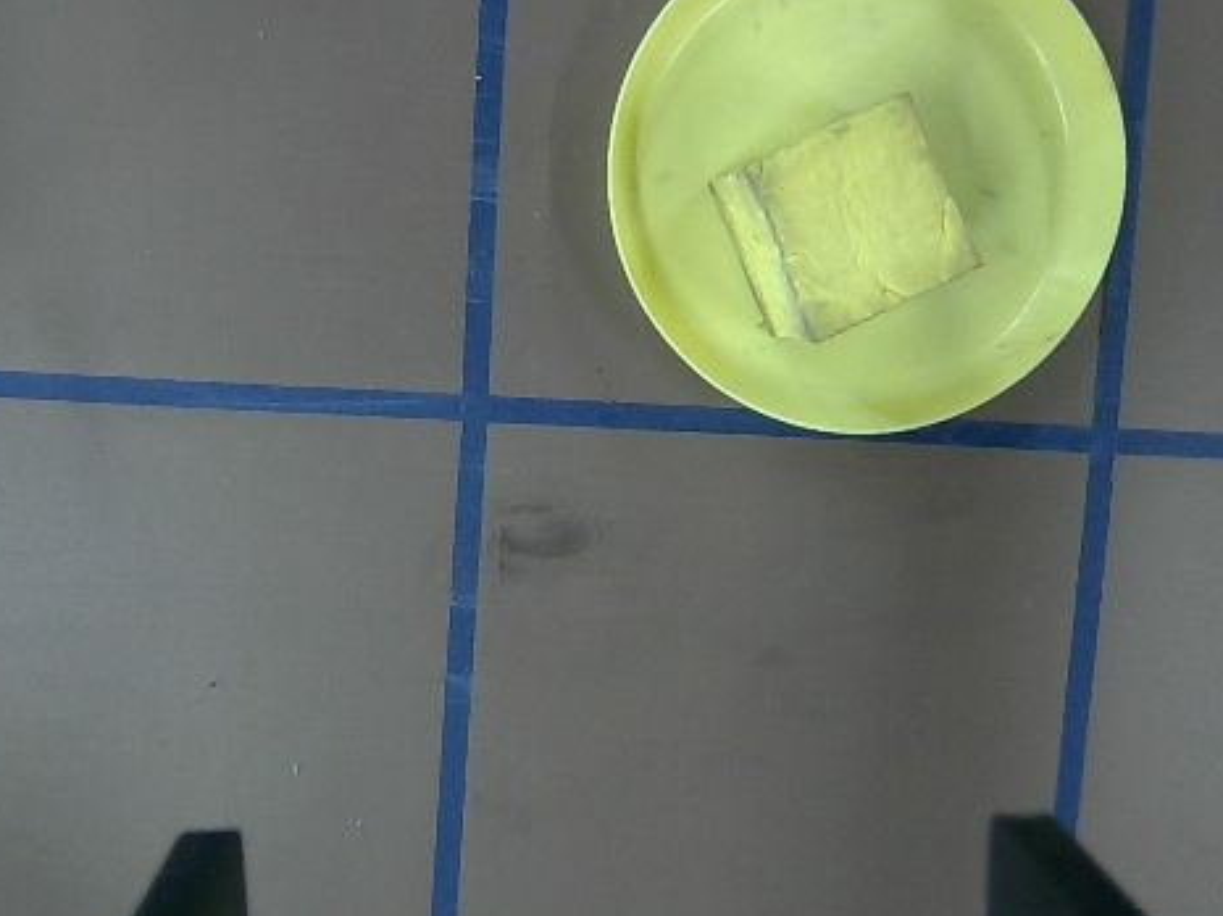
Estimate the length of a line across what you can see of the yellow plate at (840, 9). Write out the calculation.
Physical size ≈ 18.6 cm
Opposite edges: (608, 169), (1124, 169)
Size in the image = 1124 − 608 = 516 px
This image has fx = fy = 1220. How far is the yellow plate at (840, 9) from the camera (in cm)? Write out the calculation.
Depth = focal length × physical size / size in the image = 1220 × 18.6 / 516 = 44.0 cm
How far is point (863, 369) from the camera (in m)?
0.453
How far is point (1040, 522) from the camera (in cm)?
46.5
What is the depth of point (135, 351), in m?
0.450
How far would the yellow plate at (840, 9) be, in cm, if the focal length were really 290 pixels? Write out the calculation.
Depth = focal length × physical size / size in the image = 290 × 18.6 / 516 = 10.5 cm
